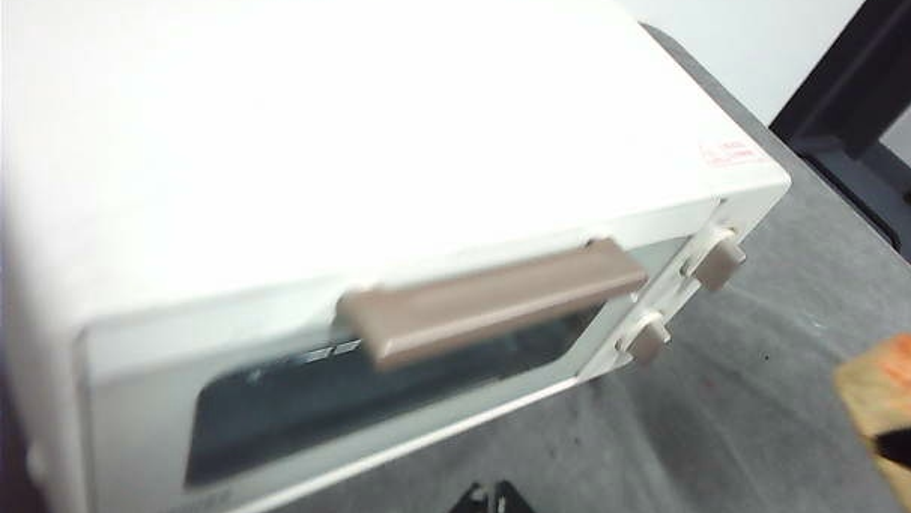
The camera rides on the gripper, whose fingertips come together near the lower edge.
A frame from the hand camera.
- By how much should the gripper move forward to bring its tips level with the handle?
- About 0.130 meters.
